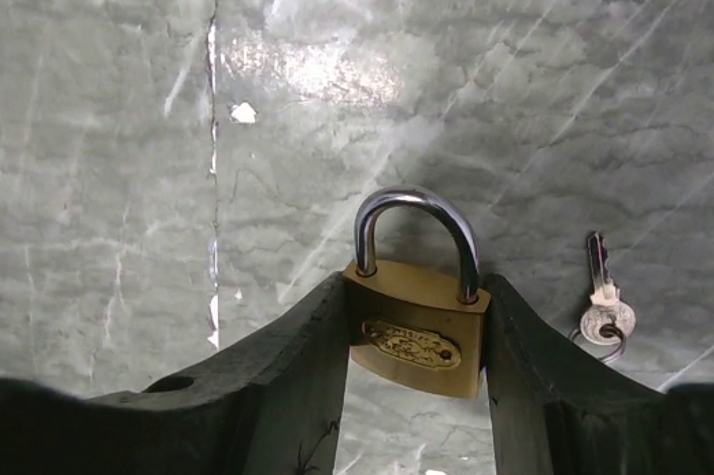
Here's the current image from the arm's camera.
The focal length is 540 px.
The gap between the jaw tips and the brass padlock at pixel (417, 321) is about 1.9 cm.
